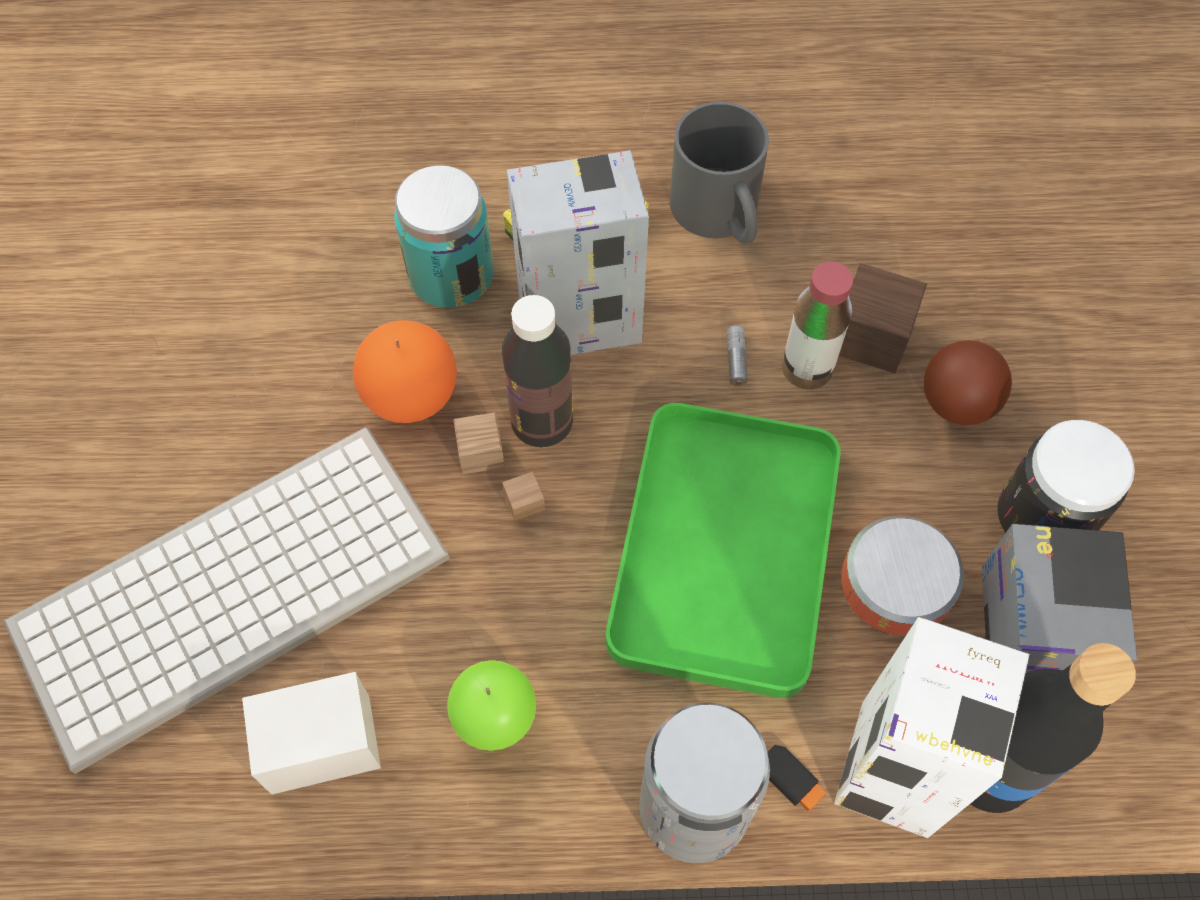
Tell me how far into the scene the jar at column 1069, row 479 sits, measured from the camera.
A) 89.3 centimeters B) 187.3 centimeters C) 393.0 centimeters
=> A)
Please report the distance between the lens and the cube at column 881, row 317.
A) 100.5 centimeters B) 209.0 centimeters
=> A)
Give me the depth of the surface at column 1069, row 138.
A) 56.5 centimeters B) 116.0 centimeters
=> B)
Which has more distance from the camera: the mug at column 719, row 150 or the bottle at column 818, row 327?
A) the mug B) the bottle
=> A)
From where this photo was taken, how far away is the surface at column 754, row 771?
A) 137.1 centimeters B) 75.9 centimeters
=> B)
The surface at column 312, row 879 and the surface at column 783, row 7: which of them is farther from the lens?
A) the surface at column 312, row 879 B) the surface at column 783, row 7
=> B)
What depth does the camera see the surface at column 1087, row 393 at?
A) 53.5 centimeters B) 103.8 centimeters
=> B)
